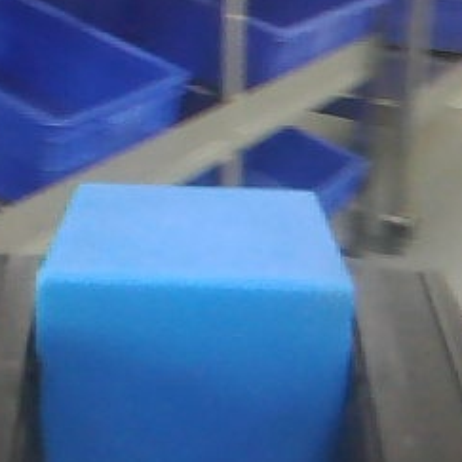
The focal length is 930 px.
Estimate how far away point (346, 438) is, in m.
0.10
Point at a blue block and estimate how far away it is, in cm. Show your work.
Position in the image: (198, 371)
Edges: (40, 369), (348, 379)
Size in the image = √((348 − 40)² + (379 − 369)²) = 308 px
Actual size ≈ 3.3 cm
Depth = focal length × actual size ÷ size in the image = 930 × 3.3 ÷ 308 = 10.0 cm
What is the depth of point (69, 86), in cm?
146.9
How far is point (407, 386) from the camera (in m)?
0.09
